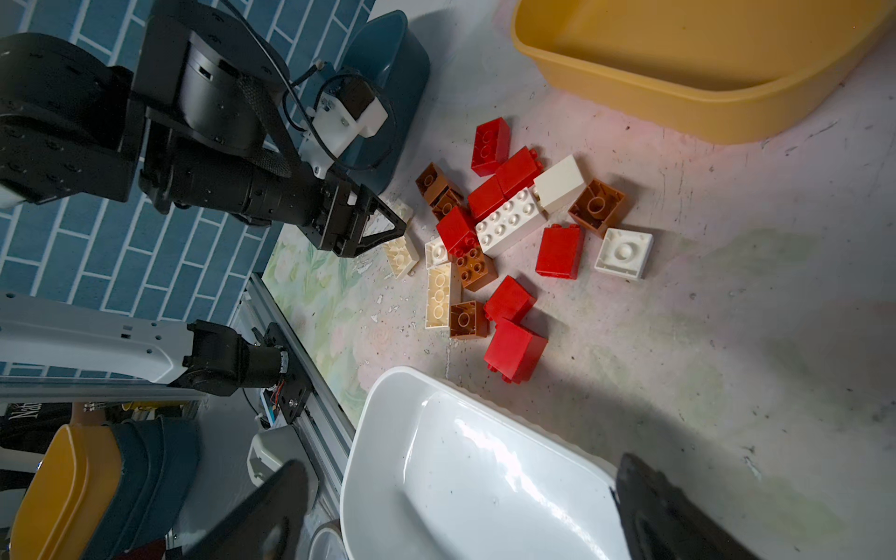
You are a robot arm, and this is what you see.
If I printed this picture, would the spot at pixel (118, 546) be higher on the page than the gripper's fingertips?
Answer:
No.
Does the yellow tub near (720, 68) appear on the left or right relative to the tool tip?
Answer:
Right.
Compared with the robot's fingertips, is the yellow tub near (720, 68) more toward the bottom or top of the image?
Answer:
Top.
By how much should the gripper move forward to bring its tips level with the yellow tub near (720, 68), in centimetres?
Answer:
21.8 centimetres.
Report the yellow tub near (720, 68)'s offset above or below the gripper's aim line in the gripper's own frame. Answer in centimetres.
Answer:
12.0 centimetres up.
